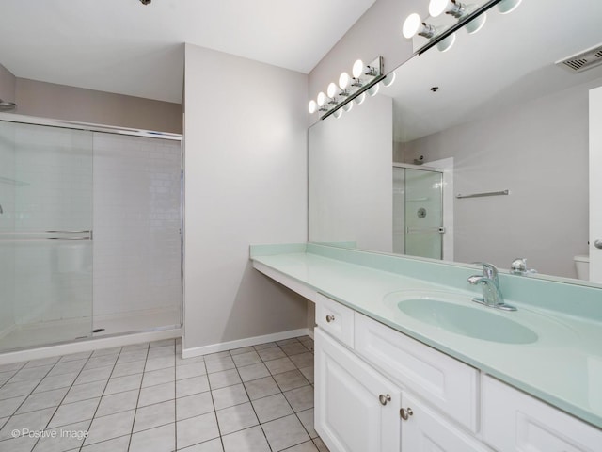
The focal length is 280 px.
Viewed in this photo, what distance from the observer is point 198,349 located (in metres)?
2.23

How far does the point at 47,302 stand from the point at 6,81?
2.02 metres

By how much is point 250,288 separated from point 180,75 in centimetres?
211

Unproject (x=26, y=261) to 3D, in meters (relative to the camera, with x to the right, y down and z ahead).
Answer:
(-2.49, 0.32, 2.57)

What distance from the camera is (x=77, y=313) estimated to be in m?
2.73

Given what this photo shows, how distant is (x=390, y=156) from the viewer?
1.71m

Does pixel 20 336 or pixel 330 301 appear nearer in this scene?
pixel 330 301

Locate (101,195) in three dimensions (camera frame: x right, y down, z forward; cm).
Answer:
(-214, -33, 303)

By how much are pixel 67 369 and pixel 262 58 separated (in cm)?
280

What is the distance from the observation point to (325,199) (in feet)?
7.78

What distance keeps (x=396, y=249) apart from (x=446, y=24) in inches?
43.9

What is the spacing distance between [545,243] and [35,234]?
141 inches

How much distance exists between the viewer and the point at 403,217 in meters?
1.64

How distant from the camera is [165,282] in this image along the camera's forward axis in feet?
10.9

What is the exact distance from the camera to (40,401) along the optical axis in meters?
1.66

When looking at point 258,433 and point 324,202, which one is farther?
point 324,202

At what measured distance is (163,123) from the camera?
10.8 feet

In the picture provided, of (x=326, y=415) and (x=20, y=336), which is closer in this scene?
(x=326, y=415)

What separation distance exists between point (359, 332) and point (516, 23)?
1297mm

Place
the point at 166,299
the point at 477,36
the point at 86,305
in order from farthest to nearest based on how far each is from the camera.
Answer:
the point at 166,299, the point at 86,305, the point at 477,36

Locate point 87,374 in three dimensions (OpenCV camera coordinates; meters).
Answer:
(-1.48, 1.03, 1.96)

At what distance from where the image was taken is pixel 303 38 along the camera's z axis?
83.0 inches

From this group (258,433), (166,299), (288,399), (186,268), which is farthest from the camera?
(166,299)
